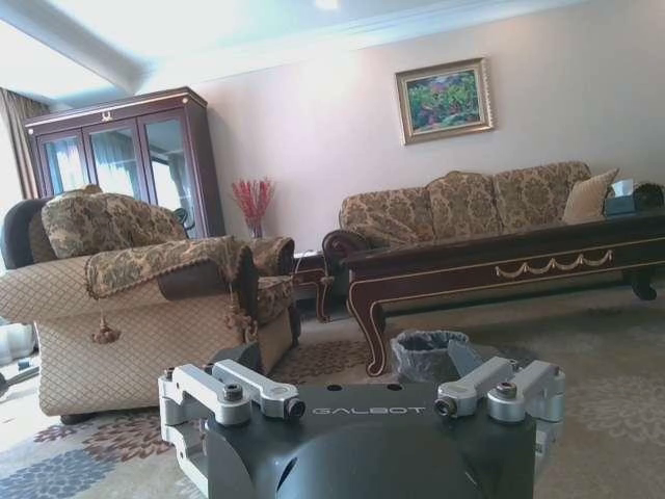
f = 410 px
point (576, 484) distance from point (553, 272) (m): 0.95
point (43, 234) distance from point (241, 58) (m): 2.82
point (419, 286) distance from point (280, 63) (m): 2.96
